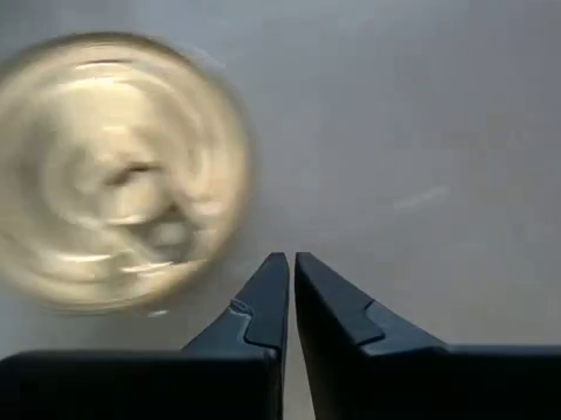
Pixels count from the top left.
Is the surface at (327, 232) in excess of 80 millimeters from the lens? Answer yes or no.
Yes
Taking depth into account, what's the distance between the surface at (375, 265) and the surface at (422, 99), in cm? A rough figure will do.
About 8 centimeters
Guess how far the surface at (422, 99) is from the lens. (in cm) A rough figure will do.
About 18 centimeters
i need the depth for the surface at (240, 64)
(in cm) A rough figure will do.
About 17 centimeters
